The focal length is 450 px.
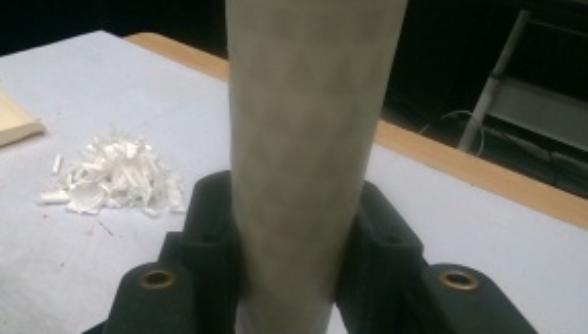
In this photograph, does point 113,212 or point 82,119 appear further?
point 82,119

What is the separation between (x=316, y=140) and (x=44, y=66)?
24.28 inches

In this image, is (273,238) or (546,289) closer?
(273,238)

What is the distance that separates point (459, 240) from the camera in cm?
39.8

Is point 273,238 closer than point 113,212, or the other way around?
point 273,238

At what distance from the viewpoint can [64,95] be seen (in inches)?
20.25

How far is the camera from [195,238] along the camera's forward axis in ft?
0.249

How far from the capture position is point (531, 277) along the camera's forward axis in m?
0.373

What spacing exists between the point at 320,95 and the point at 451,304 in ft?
0.118

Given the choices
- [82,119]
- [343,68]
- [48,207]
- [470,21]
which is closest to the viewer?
[343,68]

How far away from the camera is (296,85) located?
65 mm

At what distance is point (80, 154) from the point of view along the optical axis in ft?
1.371

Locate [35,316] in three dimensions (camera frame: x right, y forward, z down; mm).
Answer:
(-167, 266, 97)

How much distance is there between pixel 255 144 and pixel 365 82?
0.76 inches

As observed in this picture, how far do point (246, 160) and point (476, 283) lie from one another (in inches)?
1.64

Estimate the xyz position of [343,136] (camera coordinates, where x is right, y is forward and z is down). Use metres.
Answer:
(0.007, 0.071, -0.005)

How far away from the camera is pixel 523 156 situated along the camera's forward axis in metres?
1.973

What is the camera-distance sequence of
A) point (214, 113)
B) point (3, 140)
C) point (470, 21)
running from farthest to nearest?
point (470, 21) → point (214, 113) → point (3, 140)

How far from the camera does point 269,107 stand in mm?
68

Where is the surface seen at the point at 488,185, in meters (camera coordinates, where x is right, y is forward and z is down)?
(0.211, 0.512, 0.021)

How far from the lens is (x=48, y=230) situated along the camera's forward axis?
13.00 inches

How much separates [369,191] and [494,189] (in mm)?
455

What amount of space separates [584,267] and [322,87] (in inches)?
16.44
